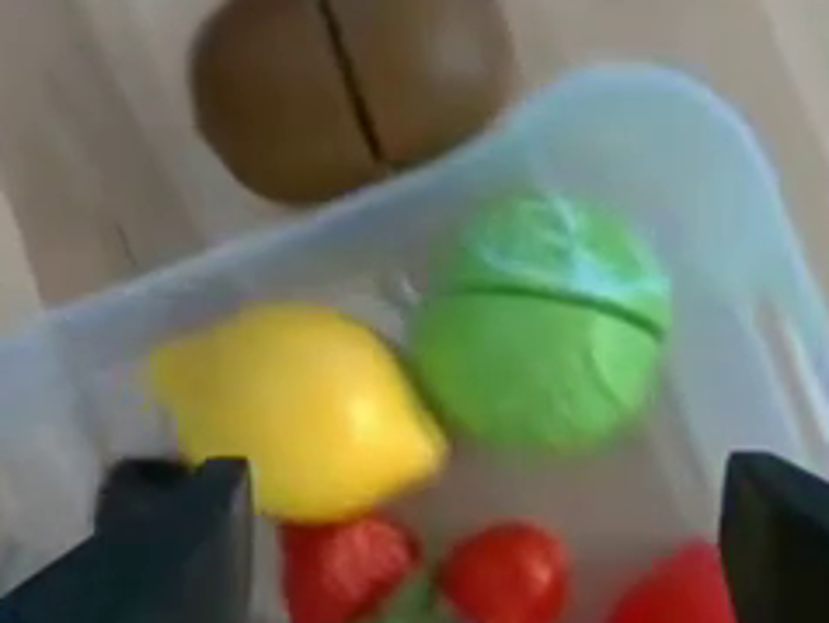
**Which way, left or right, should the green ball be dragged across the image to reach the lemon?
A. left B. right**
A. left

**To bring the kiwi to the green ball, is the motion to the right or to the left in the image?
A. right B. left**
A. right

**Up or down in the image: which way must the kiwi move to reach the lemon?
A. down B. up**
A. down

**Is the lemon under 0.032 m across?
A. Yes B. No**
B. No

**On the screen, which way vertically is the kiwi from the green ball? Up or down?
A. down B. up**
B. up

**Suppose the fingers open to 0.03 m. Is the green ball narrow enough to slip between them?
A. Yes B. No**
B. No

